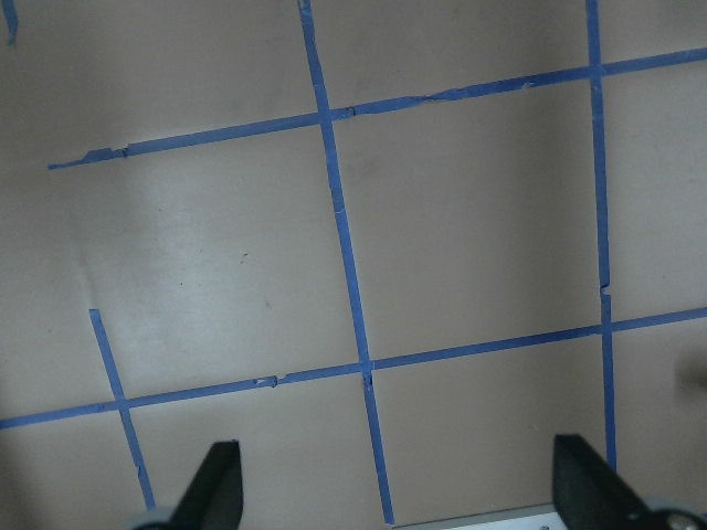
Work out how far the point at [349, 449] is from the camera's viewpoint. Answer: The camera is 52.9 cm from the point at [349, 449].
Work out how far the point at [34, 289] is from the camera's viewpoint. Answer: The camera is 48.1 cm from the point at [34, 289].
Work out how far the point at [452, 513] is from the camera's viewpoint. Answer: The camera is 55.1 cm from the point at [452, 513].
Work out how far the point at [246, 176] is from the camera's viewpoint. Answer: The camera is 45.9 cm from the point at [246, 176].
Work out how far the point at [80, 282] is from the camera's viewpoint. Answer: The camera is 48.0 cm from the point at [80, 282].
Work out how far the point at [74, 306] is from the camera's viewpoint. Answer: The camera is 48.6 cm from the point at [74, 306].
